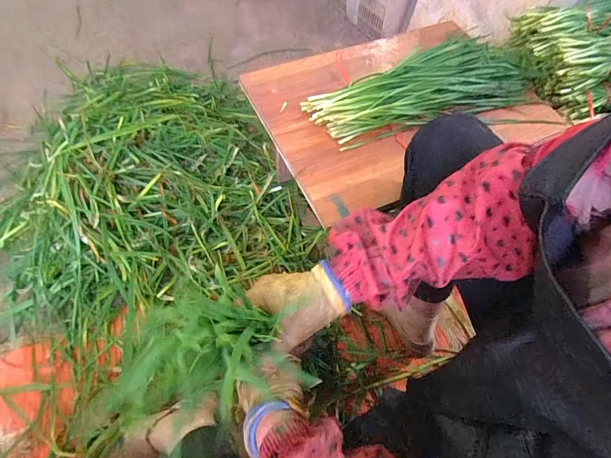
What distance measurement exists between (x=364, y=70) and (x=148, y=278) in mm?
617

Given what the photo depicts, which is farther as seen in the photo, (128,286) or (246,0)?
(246,0)

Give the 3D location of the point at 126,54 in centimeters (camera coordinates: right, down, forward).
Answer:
(-56.8, -55.2, 106.2)

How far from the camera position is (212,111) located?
35.70 inches

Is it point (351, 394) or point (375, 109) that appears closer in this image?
point (375, 109)

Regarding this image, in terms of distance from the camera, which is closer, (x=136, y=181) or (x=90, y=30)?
(x=136, y=181)

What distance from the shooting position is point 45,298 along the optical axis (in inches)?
26.42

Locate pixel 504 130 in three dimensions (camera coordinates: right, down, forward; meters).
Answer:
(0.367, -0.181, 0.619)

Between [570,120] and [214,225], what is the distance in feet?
2.485

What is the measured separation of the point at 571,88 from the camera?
24.82 inches

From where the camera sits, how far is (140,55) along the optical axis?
3.511 ft

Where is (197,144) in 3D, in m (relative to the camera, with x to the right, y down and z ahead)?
(-0.248, -0.194, 0.769)

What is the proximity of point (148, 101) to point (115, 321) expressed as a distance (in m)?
0.495

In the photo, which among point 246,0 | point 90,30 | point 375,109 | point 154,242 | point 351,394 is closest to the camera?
point 375,109

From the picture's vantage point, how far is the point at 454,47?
664mm

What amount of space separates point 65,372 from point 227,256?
0.366 m

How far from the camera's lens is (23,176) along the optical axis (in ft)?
2.774

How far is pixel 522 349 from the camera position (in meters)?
0.317

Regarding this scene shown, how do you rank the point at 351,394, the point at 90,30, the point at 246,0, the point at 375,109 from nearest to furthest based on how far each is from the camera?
the point at 375,109 → the point at 351,394 → the point at 90,30 → the point at 246,0

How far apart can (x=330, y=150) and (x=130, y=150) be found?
429 millimetres

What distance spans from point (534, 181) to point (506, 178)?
37 millimetres

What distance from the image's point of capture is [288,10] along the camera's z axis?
1274mm

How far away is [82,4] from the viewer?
1.080 meters
